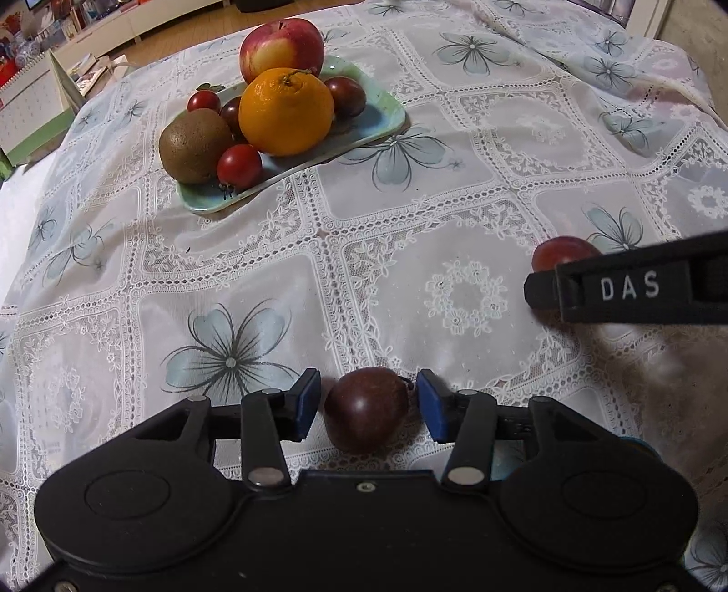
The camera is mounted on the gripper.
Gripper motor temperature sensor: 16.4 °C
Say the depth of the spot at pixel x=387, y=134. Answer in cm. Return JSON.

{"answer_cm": 24.2}

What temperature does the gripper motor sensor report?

The gripper motor temperature sensor reports 16.4 °C.

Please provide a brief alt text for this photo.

A black gripper closes around a dark, round fruit on a floral cloth, with a plate of assorted fruit behind it.

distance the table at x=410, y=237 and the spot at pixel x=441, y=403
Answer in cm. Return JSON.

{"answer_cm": 11.8}

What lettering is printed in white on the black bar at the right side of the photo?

The black bar bears the letters "DAS".

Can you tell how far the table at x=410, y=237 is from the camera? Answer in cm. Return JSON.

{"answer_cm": 20.2}

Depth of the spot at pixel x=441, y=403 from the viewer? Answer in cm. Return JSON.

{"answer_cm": 10.7}

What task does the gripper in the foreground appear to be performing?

The gripper appears to be grasping a small, dark, round fruit from the cloth-covered surface.

